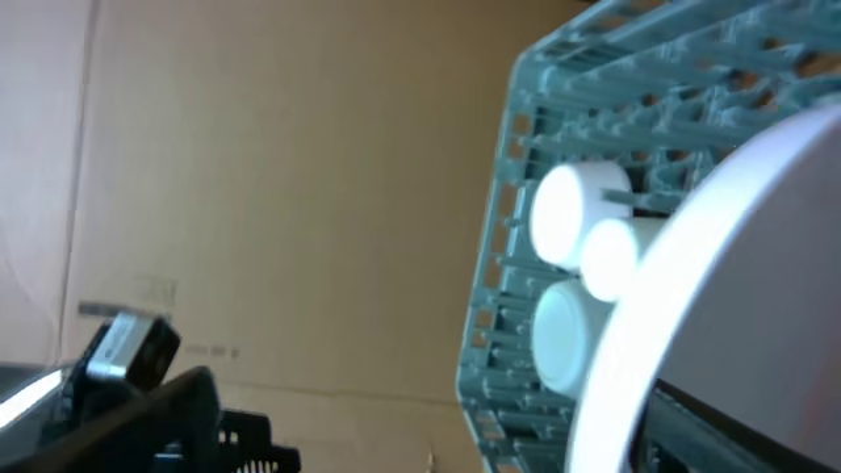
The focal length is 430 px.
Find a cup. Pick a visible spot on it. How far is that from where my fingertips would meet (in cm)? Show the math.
Where the fingertips would meet: at (415, 391), depth ~ 9.5 cm
Cup: at (620, 237), depth ~ 29.0 cm
Ahead = object depth - fingertip depth = 29.0 - 9.5 = 19.5 cm
Right of the fingertips ~ 14.0 cm
Down from the fingertips ~ -3.3 cm
Total distance = sqrt(ahead**2 + right**2 + down**2) = sqrt(19.5**2 + 14.0**2 + (-3.3)**2) = 24.2 cm
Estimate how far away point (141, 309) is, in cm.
61.8
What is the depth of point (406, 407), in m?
0.656
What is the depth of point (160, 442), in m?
0.076
